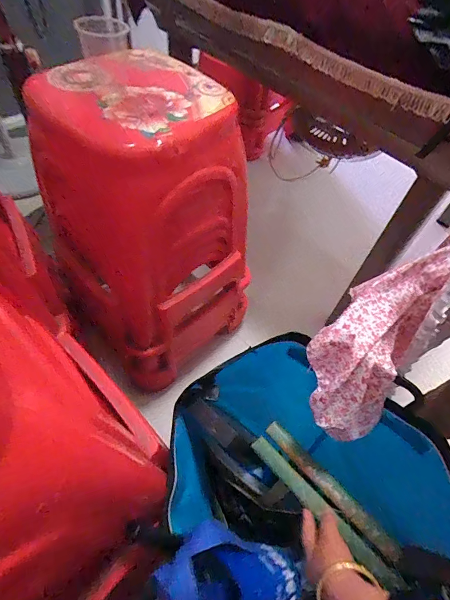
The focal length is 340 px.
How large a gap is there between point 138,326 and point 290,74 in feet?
2.529

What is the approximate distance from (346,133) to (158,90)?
72.3cm

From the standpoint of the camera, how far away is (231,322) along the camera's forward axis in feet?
3.300

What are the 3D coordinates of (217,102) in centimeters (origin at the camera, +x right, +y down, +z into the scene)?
(-1.2, -31.4, 54.2)

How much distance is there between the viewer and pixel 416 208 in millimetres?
723

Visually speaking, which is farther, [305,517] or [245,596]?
[305,517]

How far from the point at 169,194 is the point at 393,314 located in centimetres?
36.6

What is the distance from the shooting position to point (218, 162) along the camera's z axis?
57.5 cm

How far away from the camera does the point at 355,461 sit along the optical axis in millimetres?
561

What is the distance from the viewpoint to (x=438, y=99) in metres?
0.502

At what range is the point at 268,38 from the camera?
2.160 feet

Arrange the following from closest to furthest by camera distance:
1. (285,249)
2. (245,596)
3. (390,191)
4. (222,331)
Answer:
(245,596) < (222,331) < (390,191) < (285,249)

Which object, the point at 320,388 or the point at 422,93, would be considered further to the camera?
the point at 422,93

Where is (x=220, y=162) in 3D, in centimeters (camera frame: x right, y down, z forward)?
(-0.7, -23.3, 58.0)

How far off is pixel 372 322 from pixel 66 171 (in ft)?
1.612

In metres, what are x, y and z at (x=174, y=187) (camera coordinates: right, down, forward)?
(-0.078, -0.176, 0.535)

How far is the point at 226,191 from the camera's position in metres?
0.639

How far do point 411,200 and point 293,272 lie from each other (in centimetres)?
107.3

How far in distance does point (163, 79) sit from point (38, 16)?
0.819 feet

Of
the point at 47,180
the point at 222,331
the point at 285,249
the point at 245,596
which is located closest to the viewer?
the point at 245,596

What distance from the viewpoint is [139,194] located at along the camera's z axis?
525 millimetres

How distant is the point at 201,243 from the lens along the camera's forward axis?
67.6cm

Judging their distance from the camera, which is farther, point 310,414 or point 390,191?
point 390,191
